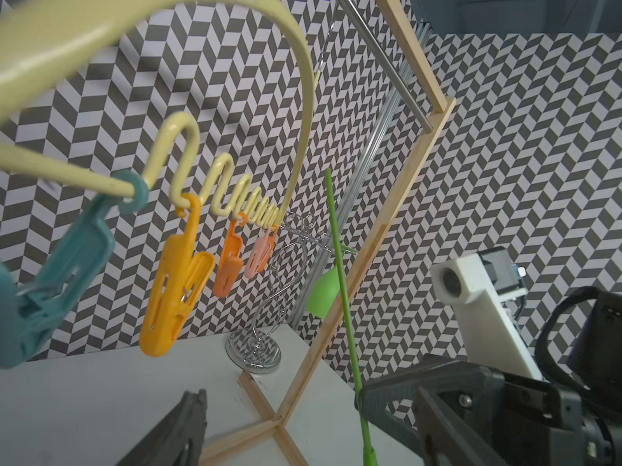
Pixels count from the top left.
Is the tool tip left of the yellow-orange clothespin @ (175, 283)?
No.
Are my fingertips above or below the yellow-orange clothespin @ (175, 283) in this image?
Below.
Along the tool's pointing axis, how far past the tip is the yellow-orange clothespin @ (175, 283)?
4.8 cm.
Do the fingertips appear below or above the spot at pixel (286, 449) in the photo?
Above.
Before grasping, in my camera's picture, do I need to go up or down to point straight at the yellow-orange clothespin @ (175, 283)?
Up.
